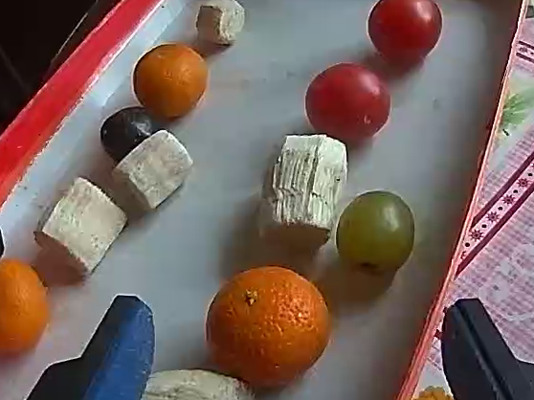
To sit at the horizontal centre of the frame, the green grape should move left.
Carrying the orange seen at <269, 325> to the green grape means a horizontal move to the right in the frame.
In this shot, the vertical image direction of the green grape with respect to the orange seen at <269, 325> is up.
